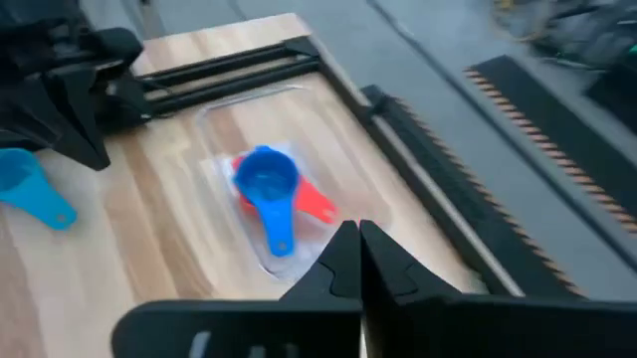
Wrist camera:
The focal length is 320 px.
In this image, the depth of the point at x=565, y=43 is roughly 2.35 metres.
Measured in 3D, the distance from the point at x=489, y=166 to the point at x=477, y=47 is 1.07 metres.
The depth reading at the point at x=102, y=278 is 0.38 metres.
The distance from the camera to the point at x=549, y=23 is 2.47 metres.
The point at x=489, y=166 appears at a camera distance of 1.69 metres.
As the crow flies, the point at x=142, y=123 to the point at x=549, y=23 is 3.04 metres.
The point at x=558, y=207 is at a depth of 1.61 metres.
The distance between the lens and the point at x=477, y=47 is 2.28 metres.
